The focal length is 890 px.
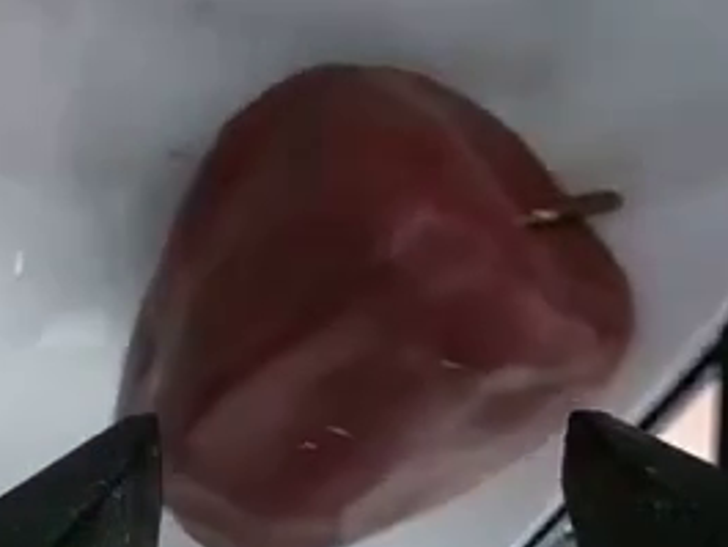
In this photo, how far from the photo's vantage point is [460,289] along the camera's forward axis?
117mm

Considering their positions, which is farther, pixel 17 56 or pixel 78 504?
pixel 17 56

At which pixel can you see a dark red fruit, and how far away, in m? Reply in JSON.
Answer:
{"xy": [372, 328], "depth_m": 0.116}

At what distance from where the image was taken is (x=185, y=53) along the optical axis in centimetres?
13.8

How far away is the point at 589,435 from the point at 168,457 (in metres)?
0.06

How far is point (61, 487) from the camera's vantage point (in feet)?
0.26

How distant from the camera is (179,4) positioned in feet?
0.43

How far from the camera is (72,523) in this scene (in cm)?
7.1

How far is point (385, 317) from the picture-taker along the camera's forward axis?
0.381 ft

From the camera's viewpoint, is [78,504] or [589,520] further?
[589,520]

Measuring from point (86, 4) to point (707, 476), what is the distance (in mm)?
102

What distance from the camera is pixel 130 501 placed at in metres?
0.09

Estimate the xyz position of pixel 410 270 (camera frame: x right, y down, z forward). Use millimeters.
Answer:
(6, 0, 115)

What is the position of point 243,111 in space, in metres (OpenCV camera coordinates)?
(-0.020, -0.026, 0.144)

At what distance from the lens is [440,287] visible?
0.12 metres

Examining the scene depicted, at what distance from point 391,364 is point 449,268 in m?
0.01

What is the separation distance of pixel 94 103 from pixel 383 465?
7.3 centimetres
